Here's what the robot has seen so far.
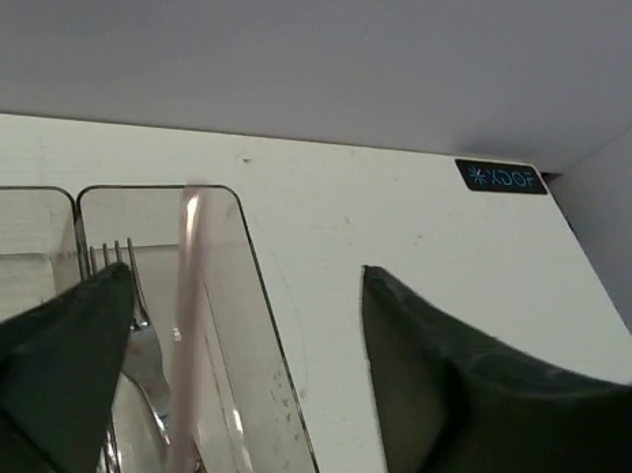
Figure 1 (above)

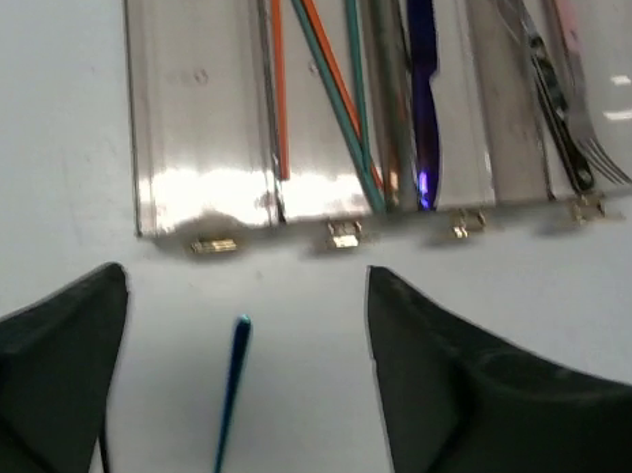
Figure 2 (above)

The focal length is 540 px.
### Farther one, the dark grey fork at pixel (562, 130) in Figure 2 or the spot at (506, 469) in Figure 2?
The dark grey fork at pixel (562, 130) in Figure 2.

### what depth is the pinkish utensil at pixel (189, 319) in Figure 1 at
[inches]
10.9 in.

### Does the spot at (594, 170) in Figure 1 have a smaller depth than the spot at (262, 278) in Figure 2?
No.

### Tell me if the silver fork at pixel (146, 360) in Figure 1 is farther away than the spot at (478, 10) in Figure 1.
No.

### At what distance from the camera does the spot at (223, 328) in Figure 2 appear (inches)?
13.5 in.

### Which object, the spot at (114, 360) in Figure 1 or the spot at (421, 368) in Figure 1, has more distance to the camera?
The spot at (114, 360) in Figure 1.

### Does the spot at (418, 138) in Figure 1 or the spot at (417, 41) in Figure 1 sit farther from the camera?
The spot at (418, 138) in Figure 1.

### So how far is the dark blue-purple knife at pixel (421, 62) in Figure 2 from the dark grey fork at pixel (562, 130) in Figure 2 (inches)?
4.3 in.

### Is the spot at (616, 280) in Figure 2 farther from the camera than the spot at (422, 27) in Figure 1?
Yes.

